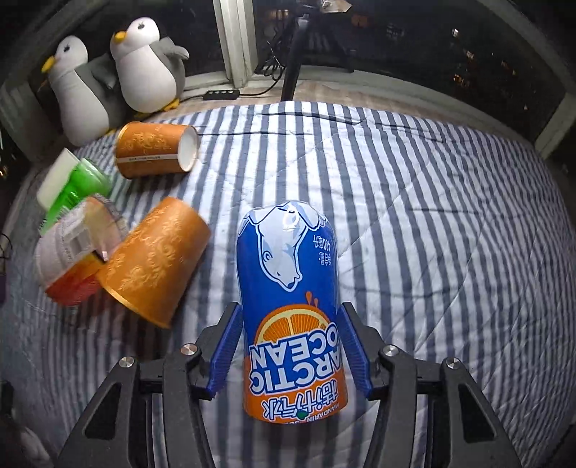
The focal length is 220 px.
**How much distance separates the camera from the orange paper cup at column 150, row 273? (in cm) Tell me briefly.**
Around 12.5 centimetres.

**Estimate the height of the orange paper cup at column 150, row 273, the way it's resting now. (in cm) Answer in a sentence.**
I'd say 6.9 centimetres.

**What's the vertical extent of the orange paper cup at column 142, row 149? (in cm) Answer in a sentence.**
I'd say 6.7 centimetres.

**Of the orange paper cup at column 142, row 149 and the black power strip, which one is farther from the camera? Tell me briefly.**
Farther: the black power strip

